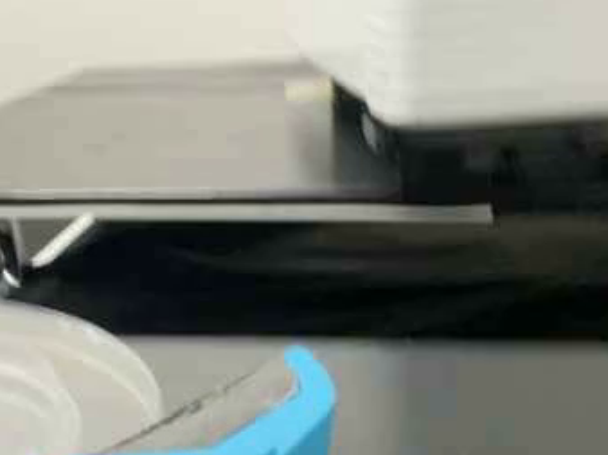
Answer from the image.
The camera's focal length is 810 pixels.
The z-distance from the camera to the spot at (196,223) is 0.89 metres.
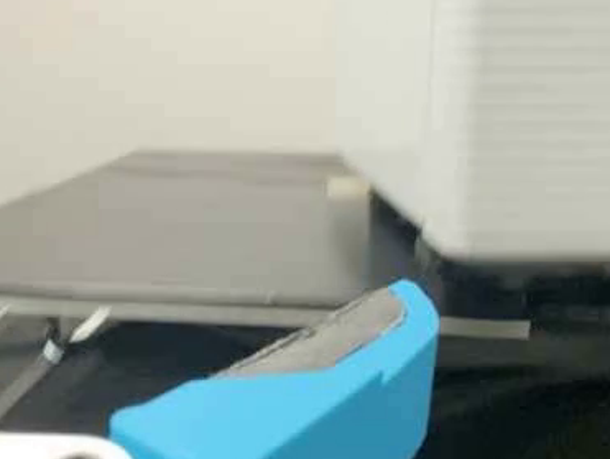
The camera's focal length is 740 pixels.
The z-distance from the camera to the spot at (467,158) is 0.30 metres.
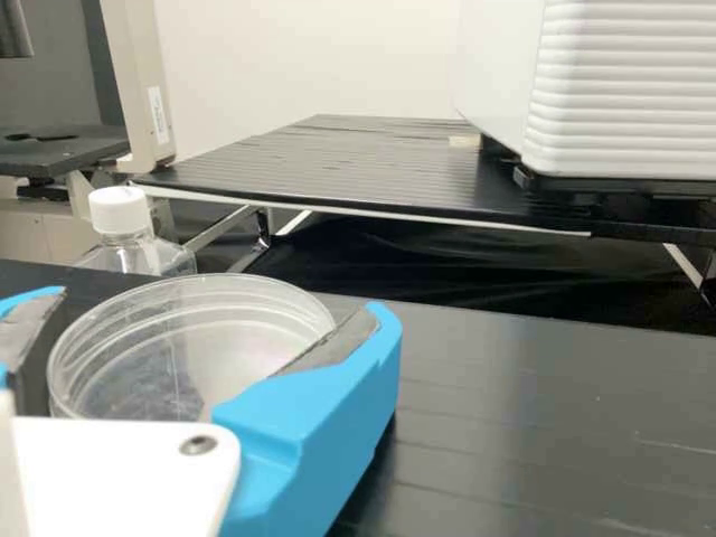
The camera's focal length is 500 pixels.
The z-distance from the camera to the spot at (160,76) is 0.48 metres.
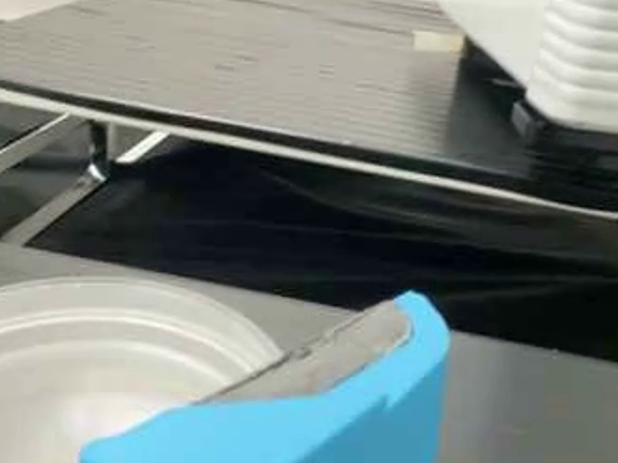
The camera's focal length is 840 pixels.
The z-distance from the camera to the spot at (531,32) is 0.37 metres.
